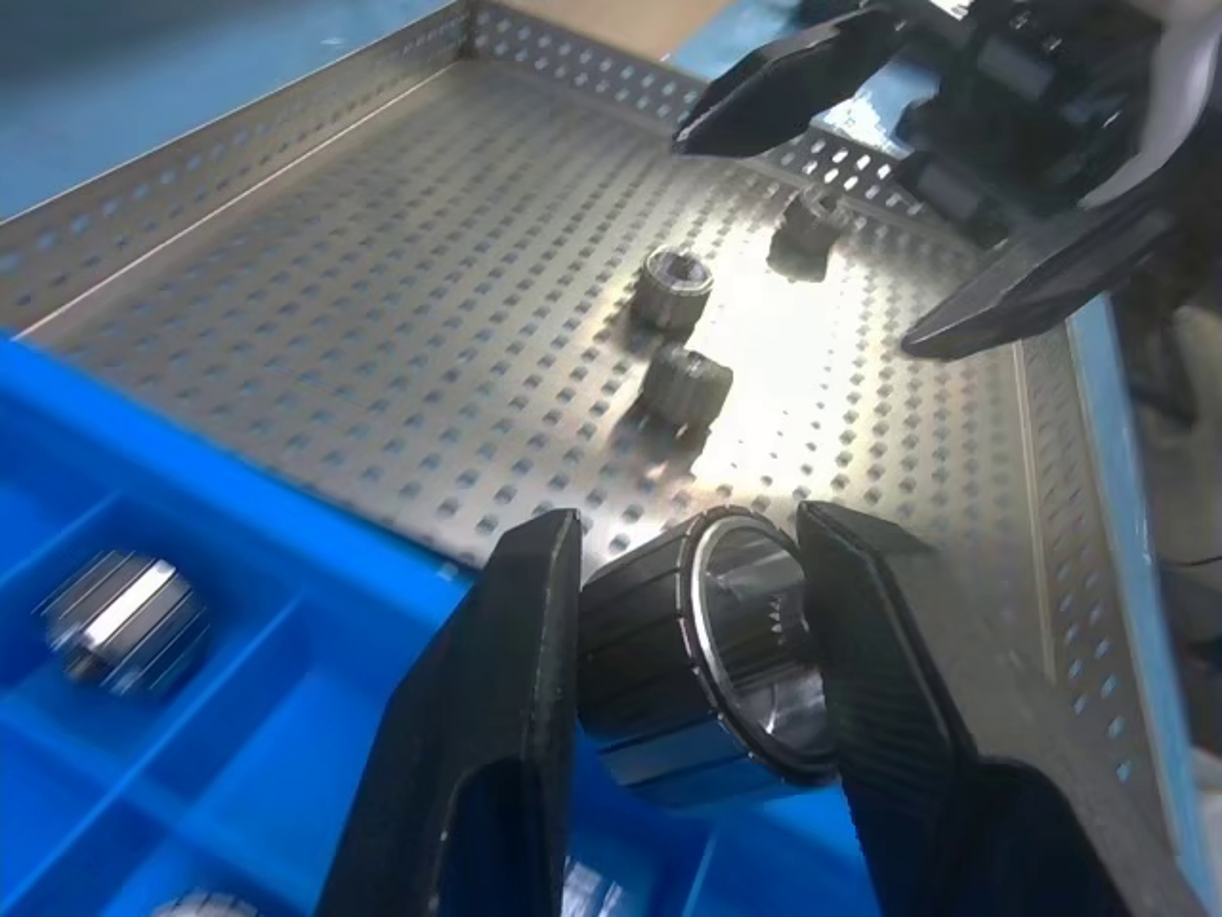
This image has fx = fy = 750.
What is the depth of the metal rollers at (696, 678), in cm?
8.7
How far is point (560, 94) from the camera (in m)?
0.496
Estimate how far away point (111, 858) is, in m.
0.149
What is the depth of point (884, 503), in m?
0.308
